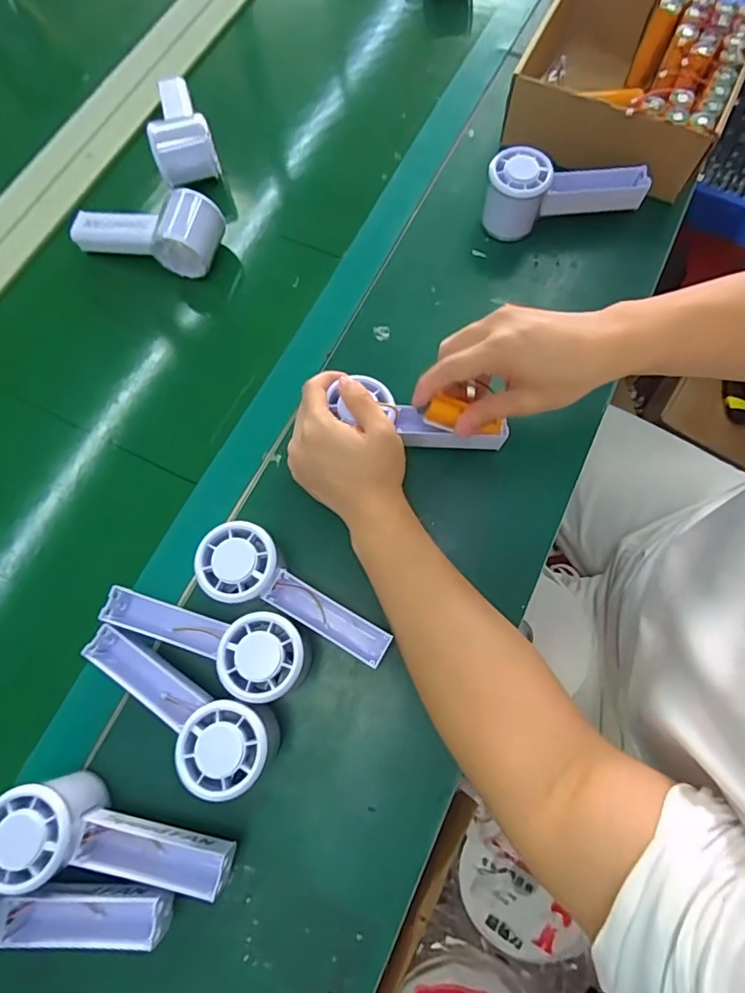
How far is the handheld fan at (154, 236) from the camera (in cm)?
49.2
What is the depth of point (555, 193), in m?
0.460
